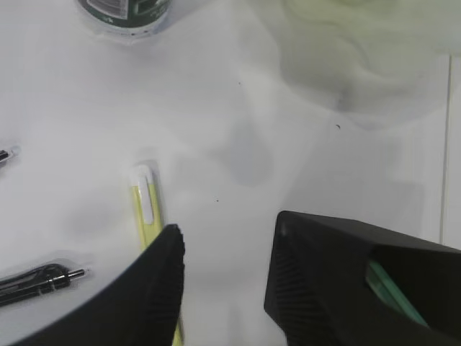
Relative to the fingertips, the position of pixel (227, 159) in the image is higher.
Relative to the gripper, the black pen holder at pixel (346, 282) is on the right.
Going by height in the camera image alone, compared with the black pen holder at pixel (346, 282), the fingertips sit higher.
